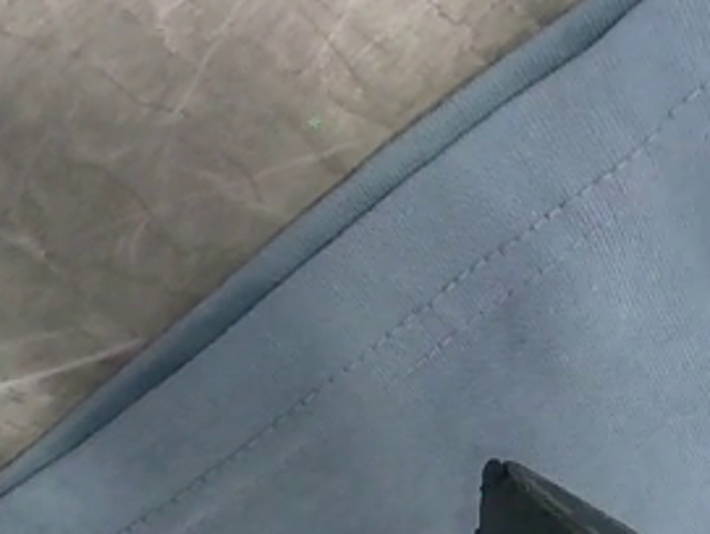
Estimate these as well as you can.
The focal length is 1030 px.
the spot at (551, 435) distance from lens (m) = 0.163
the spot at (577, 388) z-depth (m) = 0.161
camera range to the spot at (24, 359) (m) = 0.142
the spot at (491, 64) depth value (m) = 0.142
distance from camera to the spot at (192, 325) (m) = 0.145
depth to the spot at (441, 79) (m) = 0.142
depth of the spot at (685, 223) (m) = 0.155
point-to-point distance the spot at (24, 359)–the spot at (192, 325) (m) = 0.025
